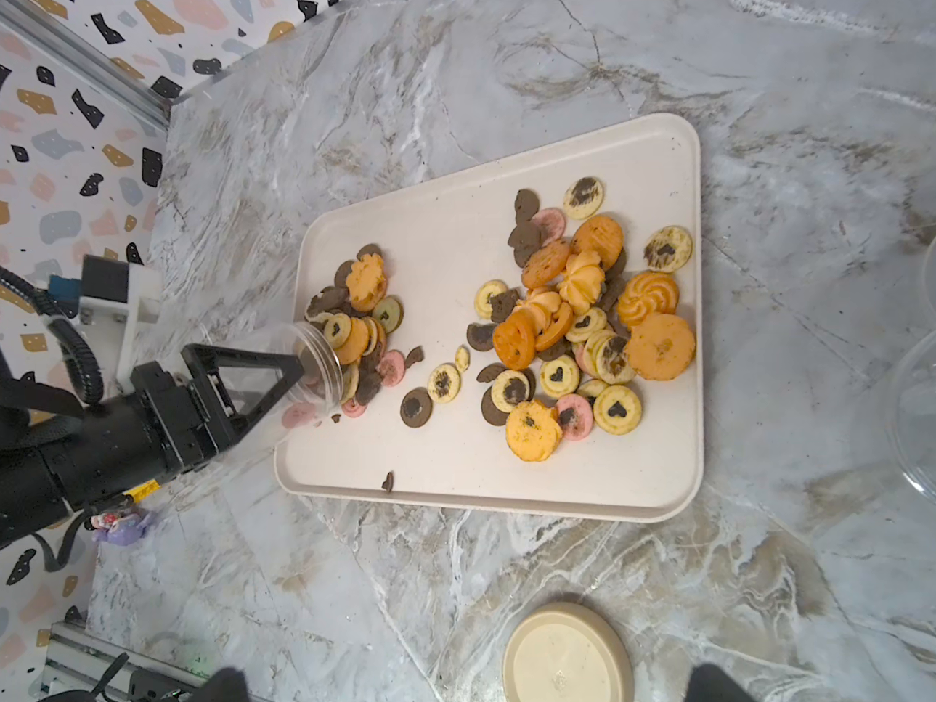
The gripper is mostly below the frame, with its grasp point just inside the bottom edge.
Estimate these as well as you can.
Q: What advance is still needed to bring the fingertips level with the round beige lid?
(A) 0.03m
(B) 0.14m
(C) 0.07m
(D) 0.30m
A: B
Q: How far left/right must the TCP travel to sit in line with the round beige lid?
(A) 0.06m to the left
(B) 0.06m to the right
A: B
